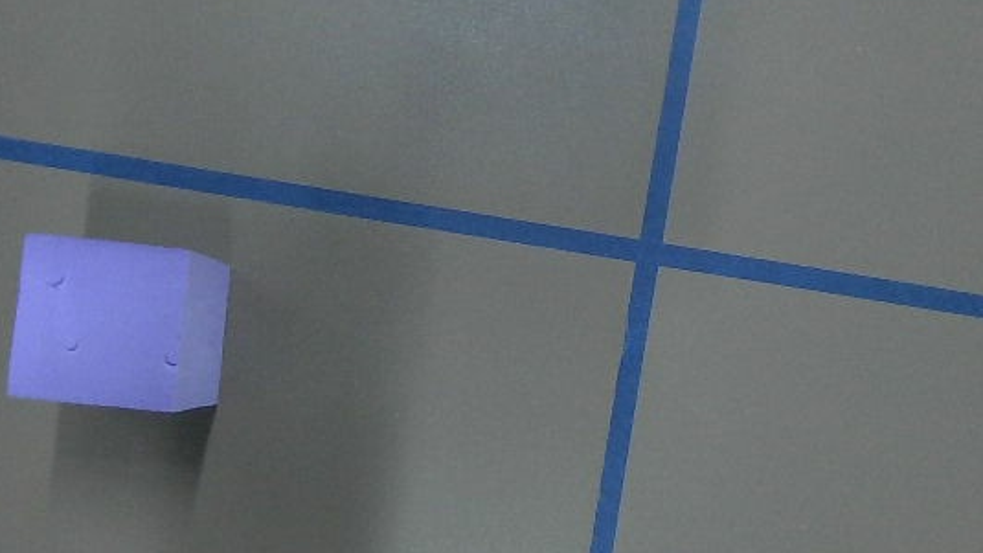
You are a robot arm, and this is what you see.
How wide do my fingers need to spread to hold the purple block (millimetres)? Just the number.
79
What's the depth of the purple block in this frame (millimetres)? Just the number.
309
